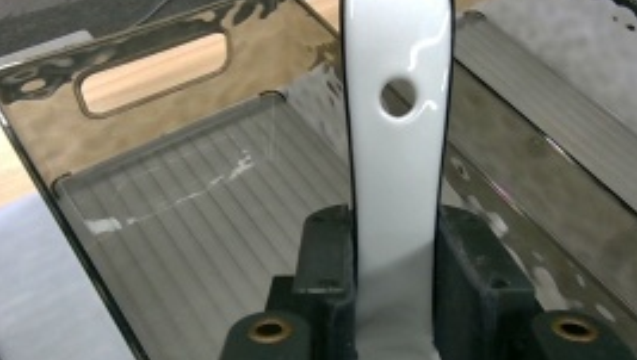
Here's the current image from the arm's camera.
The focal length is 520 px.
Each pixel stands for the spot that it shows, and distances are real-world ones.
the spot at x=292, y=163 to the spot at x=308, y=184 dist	1.8 centimeters
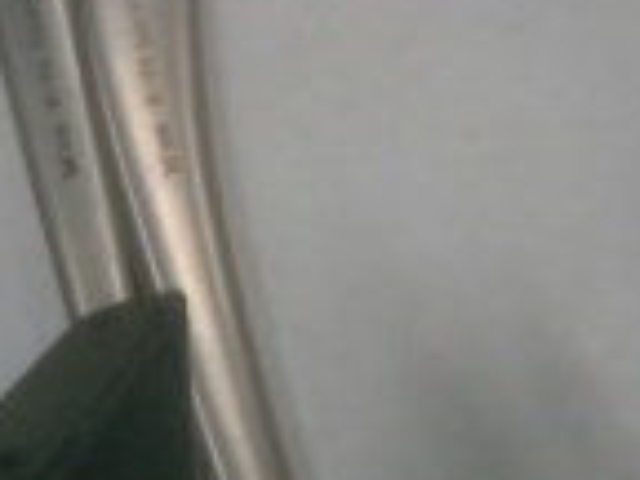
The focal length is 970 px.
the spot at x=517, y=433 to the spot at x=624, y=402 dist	1.6 centimeters
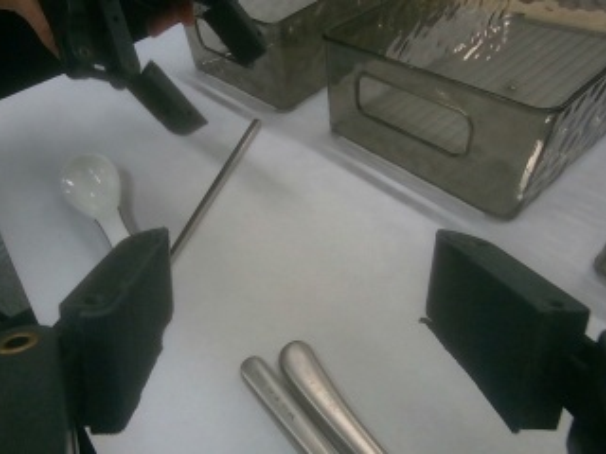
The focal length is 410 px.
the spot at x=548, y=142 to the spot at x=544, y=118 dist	1.8 centimeters
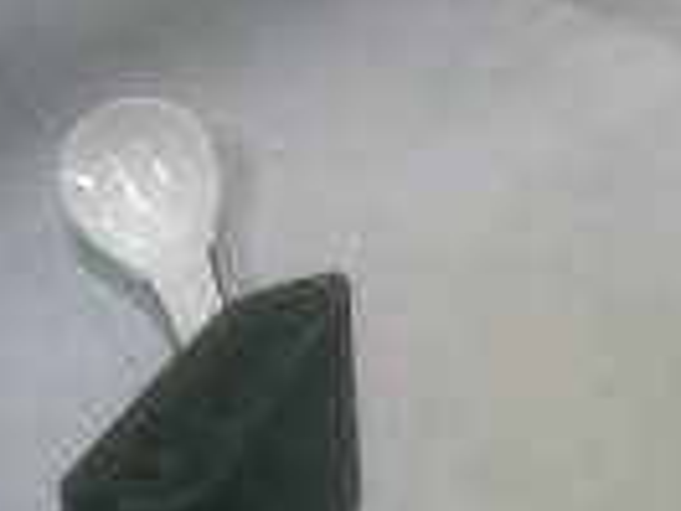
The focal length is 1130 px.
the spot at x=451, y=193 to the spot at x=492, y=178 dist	1.2 centimeters
